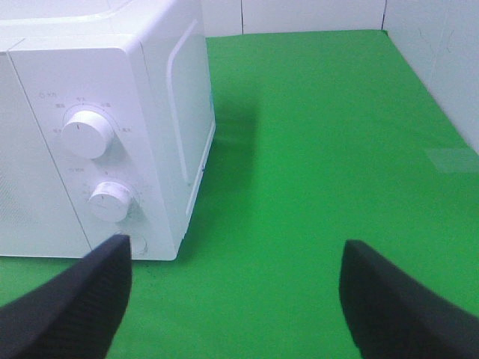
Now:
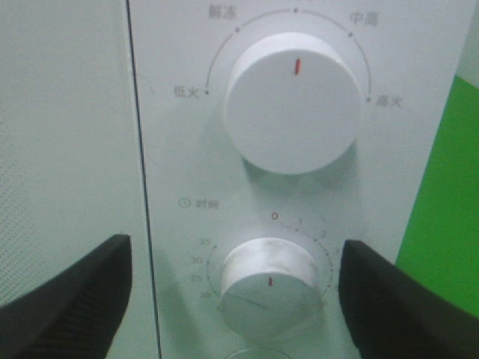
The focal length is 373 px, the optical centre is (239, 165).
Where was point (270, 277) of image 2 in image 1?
[102, 196]
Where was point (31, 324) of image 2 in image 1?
on the gripper
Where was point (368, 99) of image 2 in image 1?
[119, 129]
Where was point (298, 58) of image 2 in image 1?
[77, 124]
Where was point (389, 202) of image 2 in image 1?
[145, 165]
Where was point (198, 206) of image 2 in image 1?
[76, 170]
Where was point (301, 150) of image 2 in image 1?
[92, 151]
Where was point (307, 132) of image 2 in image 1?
[91, 145]
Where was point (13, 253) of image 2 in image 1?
[15, 193]
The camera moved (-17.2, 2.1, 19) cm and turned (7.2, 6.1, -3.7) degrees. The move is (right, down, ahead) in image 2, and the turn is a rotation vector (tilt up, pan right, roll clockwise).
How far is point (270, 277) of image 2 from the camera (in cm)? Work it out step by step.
In image 1: (102, 196)
Lens distortion: small
Corrected for the turn = (102, 196) rotated by (-7.2, -6.1, 3.7) degrees = (49, 236)
Disparity in x = 49 - 270 = -221 px
Pixels from centre = 49 - 239 = -190 px
Depth = (focal length * move right - pixels from centre * move ahead) / disparity = (373 * (-17.2) - (-190) * 19) / (-221) = (-6415.6 - (-3610)) / (-221) = -2805.6 / (-221) = 12.7 cm
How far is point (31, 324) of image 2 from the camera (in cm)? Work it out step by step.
In image 1: it moves with the camera, so can't triangulate
Estimated depth ≈ 6.4 cm
